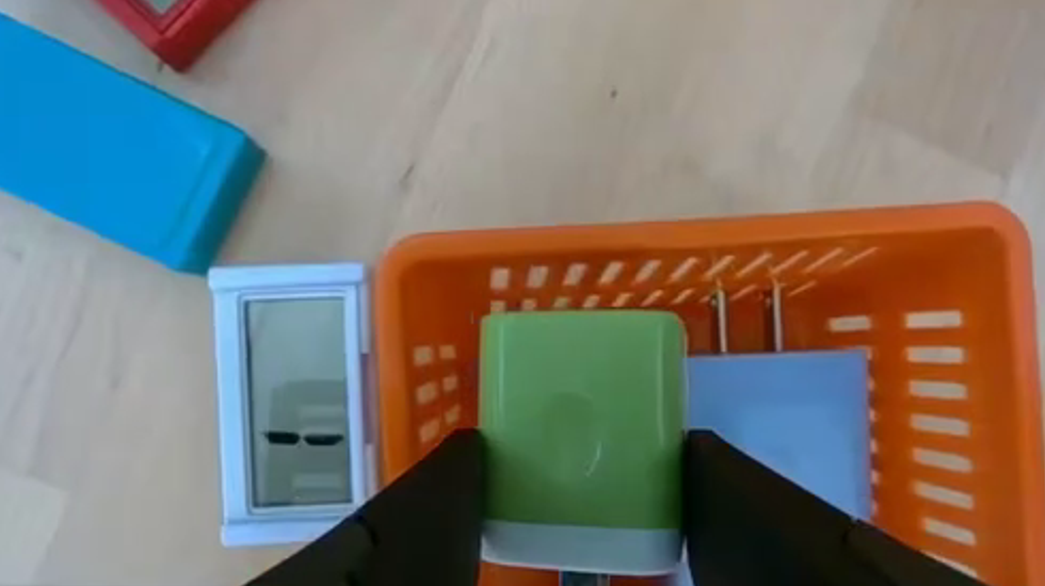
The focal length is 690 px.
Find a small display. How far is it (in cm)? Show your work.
Location: (297, 350)
Edge pixels: (294, 298), (301, 503)
Apparent size = sqrt((301 - 294)**2 + (503 - 298)**2) = 205 px
Physical size ~ 4.7 cm
Distance = focal length * physical size / apparent size = 690 * 4.7 / 205 = 15.8 cm
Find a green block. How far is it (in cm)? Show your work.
Location: (581, 367)
Edge pixels: (583, 312), (583, 567)
Apparent size = 567 - 312 = 255 px
Physical size ~ 3.8 cm
Distance = focal length * physical size / apparent size = 690 * 3.8 / 255 = 10.3 cm
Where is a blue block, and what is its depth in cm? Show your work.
Location: (60, 128)
Edge pixels: (60, 215), (128, 75)
Apparent size = sqrt((128 - 60)**2 + (215 - 75)**2) = 156 px
Physical size ~ 3.5 cm
Distance = focal length * physical size / apparent size = 690 * 3.5 / 156 = 15.5 cm
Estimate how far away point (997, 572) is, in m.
0.127
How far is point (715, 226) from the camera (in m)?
0.116
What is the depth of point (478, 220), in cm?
17.3
